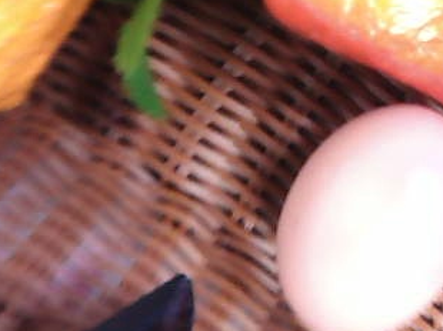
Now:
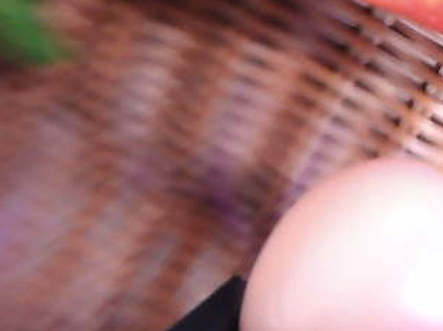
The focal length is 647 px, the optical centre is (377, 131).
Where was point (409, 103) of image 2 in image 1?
hidden
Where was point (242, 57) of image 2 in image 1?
[299, 133]
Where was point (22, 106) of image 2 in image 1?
[122, 162]
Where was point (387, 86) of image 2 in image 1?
hidden
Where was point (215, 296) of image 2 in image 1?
on the gripper
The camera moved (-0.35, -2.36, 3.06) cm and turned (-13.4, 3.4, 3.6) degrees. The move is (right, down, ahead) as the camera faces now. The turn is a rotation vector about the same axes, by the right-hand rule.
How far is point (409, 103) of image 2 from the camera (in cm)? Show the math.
Same point in image 1: hidden, so can't triangulate
Depth by eye ≈ 15.5 cm
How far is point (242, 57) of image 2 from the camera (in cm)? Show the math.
Same point in image 1: (299, 133)
Lens distortion: small
With the camera's turn undone = (299, 133) rotated by (13.4, -3.4, -3.6) degrees = (252, -15)
Parallax in y = -15 − 57 = -72 px
Pixels from centre = -15 − 131 = -146 px
Depth = (focal length × move down − pixels from centre × move ahead) ÷ parallax = (647 × (-2.36) − (-146) × 3.06) ÷ (-72) = (-1526.92 − (-446.76)) ÷ (-72) = -1080.16 ÷ (-72) = 15.0 cm
